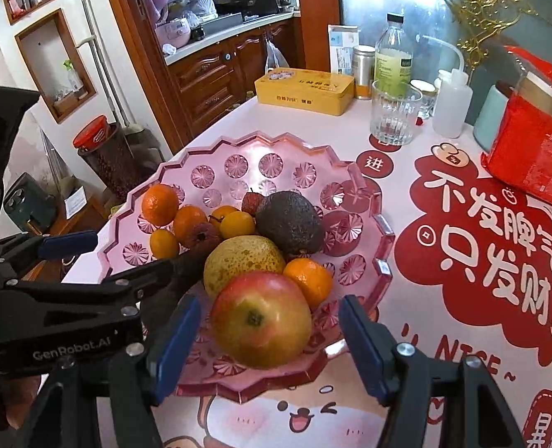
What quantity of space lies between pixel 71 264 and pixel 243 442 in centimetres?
104.7

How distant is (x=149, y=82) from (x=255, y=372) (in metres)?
1.14

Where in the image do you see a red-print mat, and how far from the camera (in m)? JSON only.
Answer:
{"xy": [475, 261], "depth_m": 0.230}

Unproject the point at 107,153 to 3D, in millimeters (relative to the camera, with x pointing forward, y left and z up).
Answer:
(966, 787, 342)

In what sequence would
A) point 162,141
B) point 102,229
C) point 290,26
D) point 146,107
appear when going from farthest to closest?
1. point 290,26
2. point 162,141
3. point 146,107
4. point 102,229

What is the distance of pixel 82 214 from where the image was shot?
95.1 cm

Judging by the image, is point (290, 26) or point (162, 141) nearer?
point (162, 141)

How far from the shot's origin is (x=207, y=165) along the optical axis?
0.30 meters

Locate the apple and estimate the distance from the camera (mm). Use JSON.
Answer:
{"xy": [260, 319], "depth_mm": 141}

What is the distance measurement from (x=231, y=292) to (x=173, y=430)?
0.17m

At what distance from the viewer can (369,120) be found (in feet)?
1.34

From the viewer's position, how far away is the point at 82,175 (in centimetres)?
112.0

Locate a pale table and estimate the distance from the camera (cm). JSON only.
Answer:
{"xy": [310, 121], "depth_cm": 42.1}

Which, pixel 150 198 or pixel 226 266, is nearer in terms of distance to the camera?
pixel 226 266

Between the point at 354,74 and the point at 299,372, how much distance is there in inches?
20.19

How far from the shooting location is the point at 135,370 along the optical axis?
62 mm

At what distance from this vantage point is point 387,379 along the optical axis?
6.5 cm

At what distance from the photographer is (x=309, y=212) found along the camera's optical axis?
217 millimetres

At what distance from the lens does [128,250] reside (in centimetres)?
23.3

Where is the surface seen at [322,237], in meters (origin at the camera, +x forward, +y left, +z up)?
(0.212, -0.039, -0.011)
